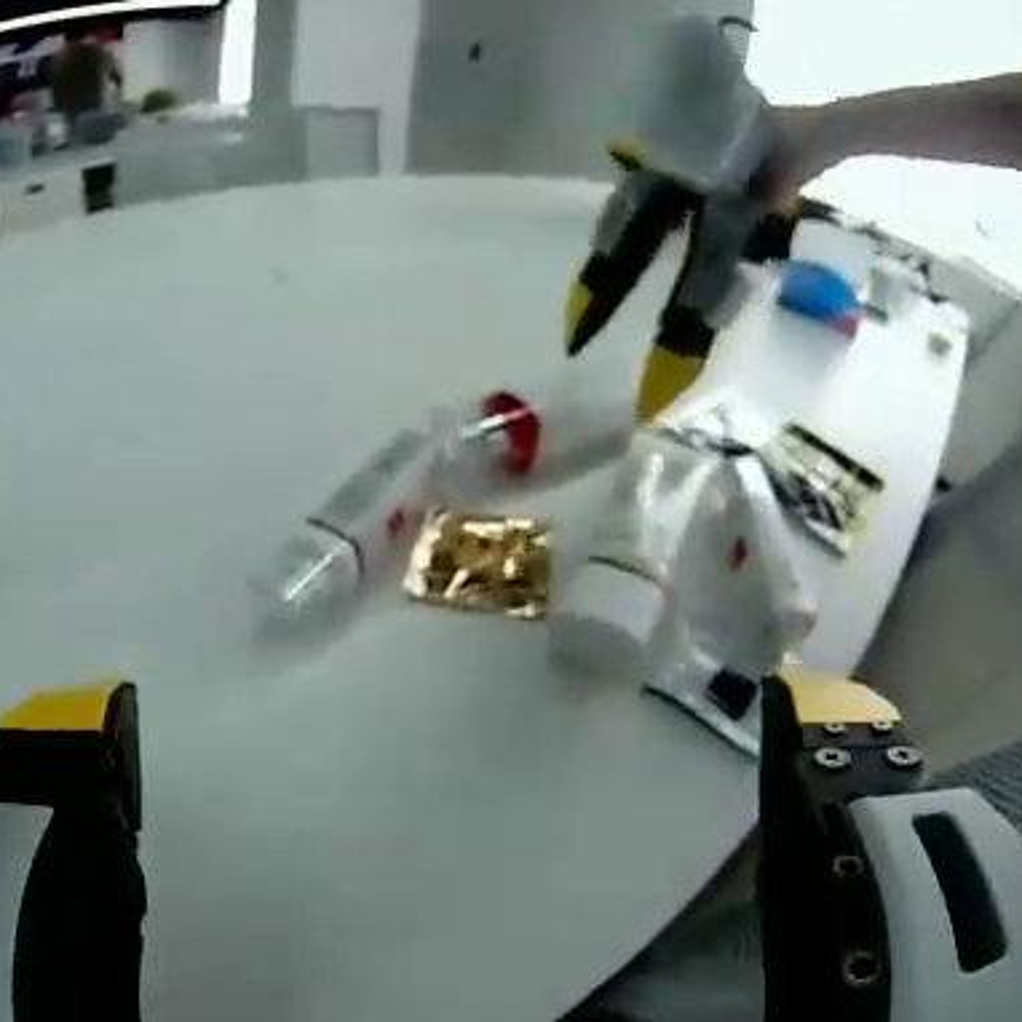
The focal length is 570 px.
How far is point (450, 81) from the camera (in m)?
2.86
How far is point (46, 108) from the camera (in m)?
2.95
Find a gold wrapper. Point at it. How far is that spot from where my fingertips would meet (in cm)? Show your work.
Where the fingertips would meet: at (419, 664), depth ≈ 12.4 cm
Gold wrapper: at (477, 560), depth ≈ 25.8 cm
Ahead = object depth - fingertip depth = 25.8 - 12.4 = 13.4 cm
Right of the fingertips ≈ 2.4 cm
Down from the fingertips ≈ 0.2 cm
Distance = √(ahead² + right² + down²) = √(13.4² + 2.4² + 0.2²) = 13.6 cm
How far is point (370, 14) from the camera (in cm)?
215.6
